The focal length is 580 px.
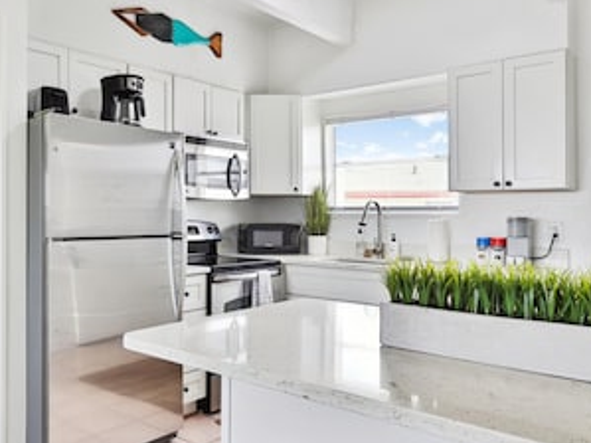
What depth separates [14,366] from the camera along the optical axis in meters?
2.46

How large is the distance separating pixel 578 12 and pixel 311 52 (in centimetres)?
179

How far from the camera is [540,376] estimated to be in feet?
4.39

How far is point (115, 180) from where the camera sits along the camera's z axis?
9.08ft

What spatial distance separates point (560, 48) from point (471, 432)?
3294 millimetres

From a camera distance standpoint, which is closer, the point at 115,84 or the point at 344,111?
the point at 115,84

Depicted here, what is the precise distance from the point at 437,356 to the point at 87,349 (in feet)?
5.86

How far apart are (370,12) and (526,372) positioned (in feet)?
11.9

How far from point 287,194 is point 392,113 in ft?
3.30

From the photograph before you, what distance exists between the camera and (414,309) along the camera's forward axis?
1485 millimetres

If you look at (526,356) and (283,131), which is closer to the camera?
(526,356)

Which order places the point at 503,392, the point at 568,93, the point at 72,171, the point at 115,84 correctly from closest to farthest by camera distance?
1. the point at 503,392
2. the point at 72,171
3. the point at 115,84
4. the point at 568,93

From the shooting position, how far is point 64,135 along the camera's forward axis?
8.18 ft

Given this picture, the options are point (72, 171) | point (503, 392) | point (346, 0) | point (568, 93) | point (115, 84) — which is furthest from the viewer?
point (346, 0)

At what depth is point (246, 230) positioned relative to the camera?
4.60 m

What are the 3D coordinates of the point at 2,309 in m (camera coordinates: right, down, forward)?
(-1.31, 0.40, 2.39)

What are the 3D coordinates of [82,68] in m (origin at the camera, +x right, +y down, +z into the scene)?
(-1.31, -0.95, 3.34)

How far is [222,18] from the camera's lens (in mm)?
4462

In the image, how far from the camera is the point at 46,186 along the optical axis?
2.43 meters

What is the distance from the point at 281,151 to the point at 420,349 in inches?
131

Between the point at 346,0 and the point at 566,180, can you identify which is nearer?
the point at 566,180

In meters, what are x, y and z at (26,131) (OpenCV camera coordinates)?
(-1.25, -0.42, 2.48)

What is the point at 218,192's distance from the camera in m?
4.16
